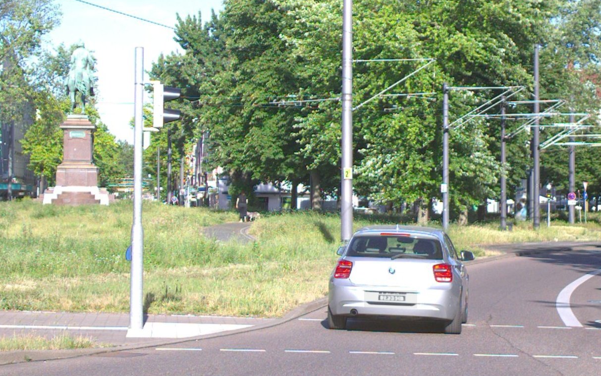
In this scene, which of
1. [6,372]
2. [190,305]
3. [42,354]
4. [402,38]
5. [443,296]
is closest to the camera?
[6,372]

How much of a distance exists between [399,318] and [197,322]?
3.33 meters

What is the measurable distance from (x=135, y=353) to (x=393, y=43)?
59.9m

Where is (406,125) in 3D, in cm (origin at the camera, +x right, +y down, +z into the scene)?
(493, -290, 7920)

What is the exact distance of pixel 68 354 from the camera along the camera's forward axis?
56.6 feet

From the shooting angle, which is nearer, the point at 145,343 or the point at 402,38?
the point at 145,343

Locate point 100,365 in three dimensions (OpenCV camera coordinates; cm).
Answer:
(-194, 172, 1650)

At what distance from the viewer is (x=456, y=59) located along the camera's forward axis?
79.4 meters

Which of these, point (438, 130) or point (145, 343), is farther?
point (438, 130)

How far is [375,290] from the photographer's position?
70.1 feet

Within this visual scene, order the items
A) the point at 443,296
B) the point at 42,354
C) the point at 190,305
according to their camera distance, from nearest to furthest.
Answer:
1. the point at 42,354
2. the point at 443,296
3. the point at 190,305

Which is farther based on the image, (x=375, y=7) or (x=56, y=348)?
(x=375, y=7)

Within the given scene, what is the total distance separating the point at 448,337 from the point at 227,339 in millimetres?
3105

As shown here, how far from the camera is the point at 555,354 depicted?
63.9 ft

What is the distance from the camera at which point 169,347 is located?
1878cm

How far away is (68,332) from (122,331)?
725mm

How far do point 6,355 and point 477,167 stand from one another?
64.0 metres

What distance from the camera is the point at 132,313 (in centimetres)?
2417

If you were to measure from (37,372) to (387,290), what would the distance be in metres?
6.55

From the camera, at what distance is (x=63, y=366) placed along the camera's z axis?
53.9 ft

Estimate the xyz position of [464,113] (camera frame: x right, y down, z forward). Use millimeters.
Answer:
(7672, -3424, 79143)

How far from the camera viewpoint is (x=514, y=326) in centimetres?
2495

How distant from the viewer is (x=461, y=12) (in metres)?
79.3
